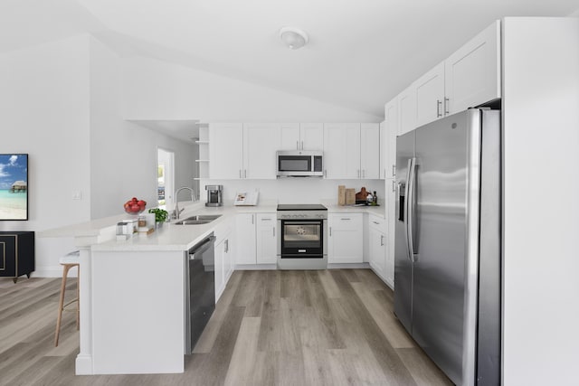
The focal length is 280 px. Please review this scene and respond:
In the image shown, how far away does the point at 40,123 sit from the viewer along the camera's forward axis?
3.75m

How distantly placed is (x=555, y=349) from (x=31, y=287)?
498cm

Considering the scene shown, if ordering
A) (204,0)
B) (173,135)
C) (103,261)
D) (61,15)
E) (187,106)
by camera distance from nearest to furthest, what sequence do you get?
(103,261) → (204,0) → (61,15) → (187,106) → (173,135)

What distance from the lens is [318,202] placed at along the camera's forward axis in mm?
4812

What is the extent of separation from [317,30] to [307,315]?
264cm

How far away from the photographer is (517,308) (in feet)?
5.20

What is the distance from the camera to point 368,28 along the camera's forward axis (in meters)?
2.37

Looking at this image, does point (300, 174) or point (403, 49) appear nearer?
point (403, 49)

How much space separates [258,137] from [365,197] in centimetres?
196

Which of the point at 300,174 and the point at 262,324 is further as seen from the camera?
the point at 300,174

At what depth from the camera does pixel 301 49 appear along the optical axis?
2.99m

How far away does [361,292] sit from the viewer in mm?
3279

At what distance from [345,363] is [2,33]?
16.9 ft

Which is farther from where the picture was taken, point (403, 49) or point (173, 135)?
point (173, 135)

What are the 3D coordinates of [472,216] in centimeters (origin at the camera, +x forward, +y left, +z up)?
(159, -102, -13)

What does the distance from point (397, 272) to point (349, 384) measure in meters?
1.07

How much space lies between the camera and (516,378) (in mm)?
1594

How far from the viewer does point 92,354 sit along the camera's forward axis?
6.26ft

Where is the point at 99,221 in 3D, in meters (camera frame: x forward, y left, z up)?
(2.29, 1.54, -0.23)

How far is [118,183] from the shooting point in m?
4.37

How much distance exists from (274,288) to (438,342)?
1.93 m

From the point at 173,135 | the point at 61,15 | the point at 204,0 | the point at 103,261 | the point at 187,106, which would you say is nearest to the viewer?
the point at 103,261

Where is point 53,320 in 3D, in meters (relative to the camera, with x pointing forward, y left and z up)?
(2.64, 2.19, -1.18)
